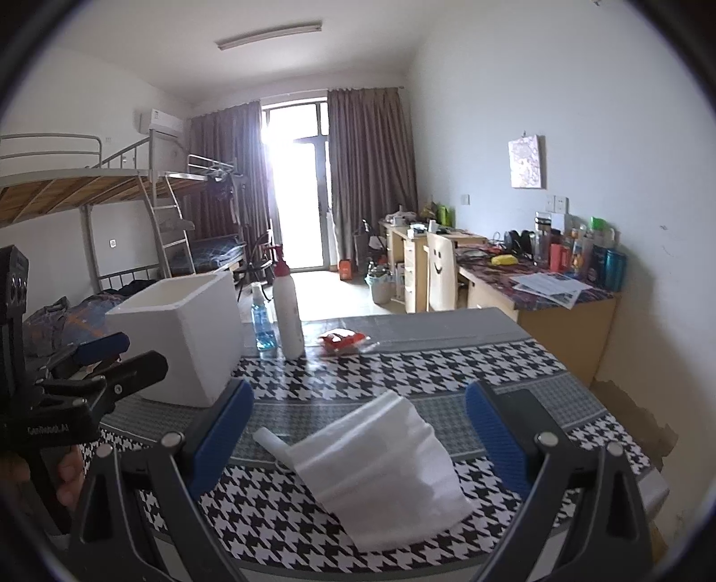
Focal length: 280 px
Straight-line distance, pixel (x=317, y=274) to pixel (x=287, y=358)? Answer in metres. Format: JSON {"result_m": 3.52}
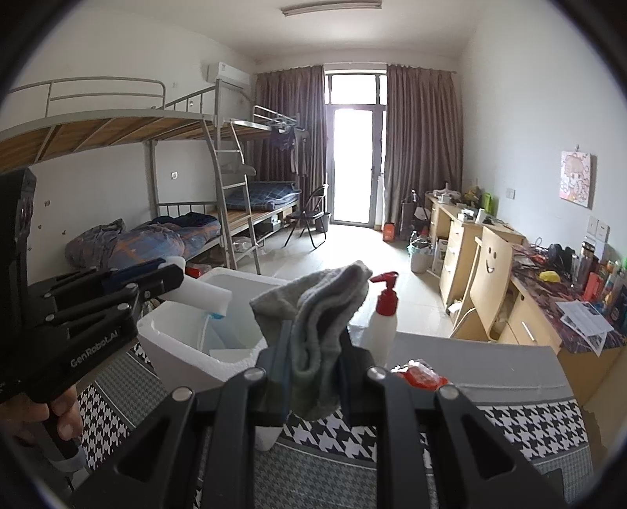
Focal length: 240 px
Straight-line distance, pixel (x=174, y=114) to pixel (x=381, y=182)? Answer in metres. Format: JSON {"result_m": 3.08}
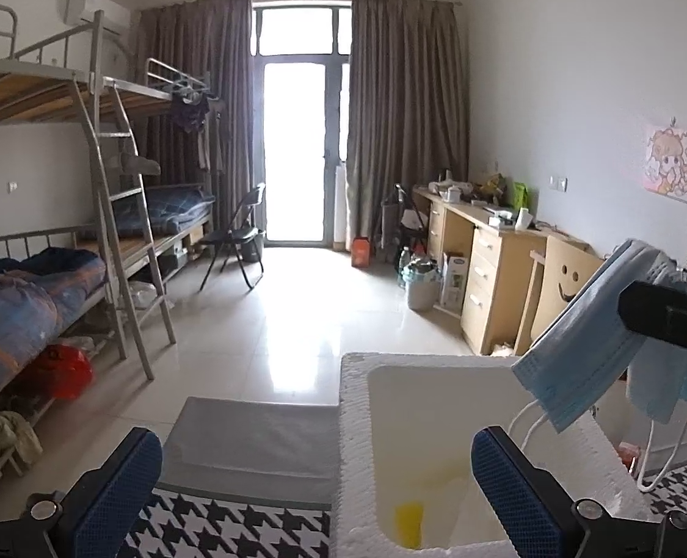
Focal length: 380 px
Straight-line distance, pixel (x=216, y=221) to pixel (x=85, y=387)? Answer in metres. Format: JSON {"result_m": 2.27}
